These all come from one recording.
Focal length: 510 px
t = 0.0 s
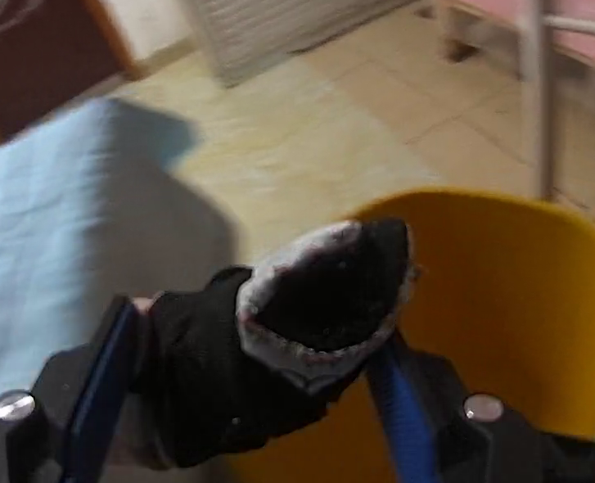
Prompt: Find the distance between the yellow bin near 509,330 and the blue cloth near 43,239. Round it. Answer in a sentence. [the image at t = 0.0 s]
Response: That's roughly 34 cm.

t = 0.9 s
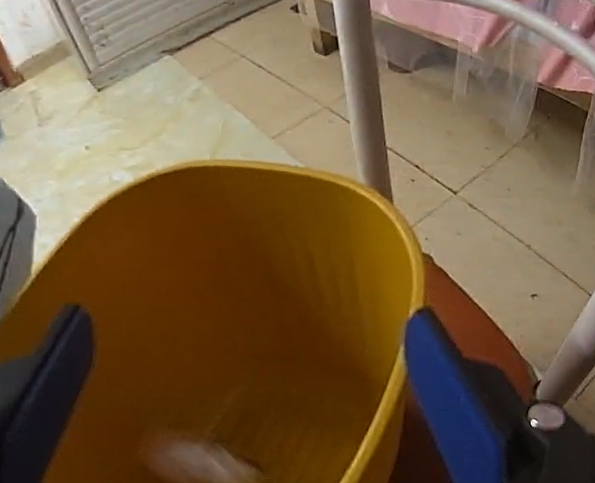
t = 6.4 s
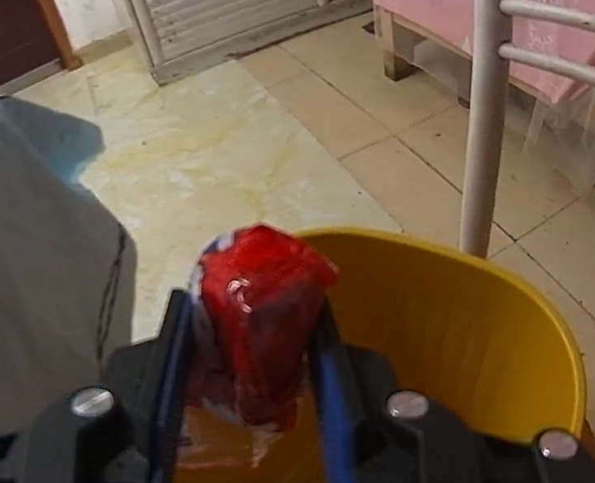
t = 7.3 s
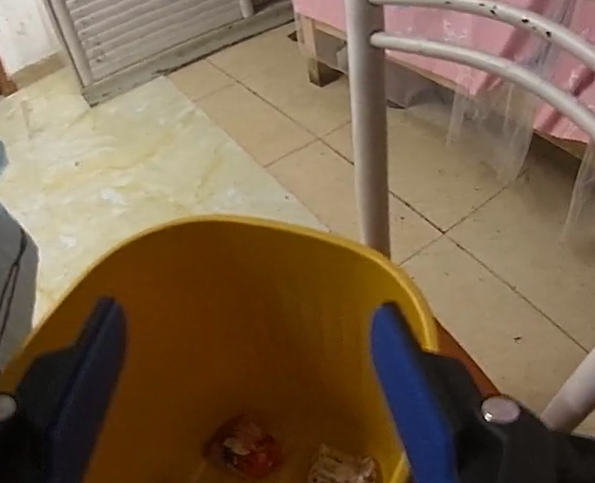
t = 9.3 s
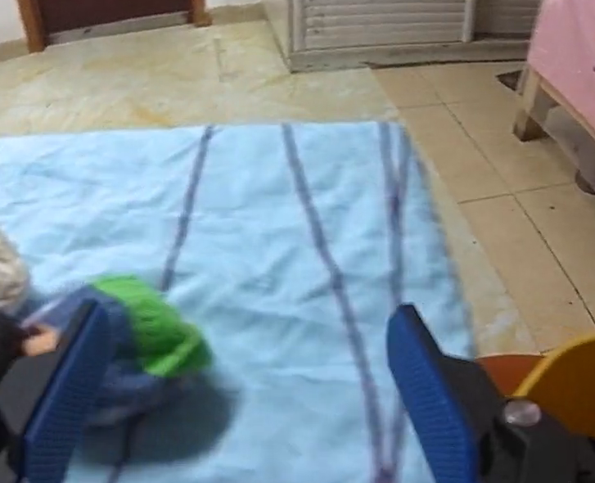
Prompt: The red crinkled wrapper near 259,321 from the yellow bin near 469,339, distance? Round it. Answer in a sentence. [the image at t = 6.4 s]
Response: My estimate is 23 cm.

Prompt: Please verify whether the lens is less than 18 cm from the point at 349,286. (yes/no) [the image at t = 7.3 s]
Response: No

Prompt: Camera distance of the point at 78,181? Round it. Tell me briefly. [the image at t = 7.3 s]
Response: About 148 cm from the camera.

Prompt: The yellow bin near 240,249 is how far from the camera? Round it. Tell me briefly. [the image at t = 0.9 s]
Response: Roughly 34 cm.

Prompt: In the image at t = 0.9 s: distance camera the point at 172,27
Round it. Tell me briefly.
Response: 182 cm from the camera.

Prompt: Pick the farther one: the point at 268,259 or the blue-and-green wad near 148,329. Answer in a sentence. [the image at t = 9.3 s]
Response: I'd go with the point at 268,259.

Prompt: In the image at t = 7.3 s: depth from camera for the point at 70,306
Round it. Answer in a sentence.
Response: It's roughly 28 cm from the lens.

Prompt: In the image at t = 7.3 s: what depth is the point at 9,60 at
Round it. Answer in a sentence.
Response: The depth is 203 cm.

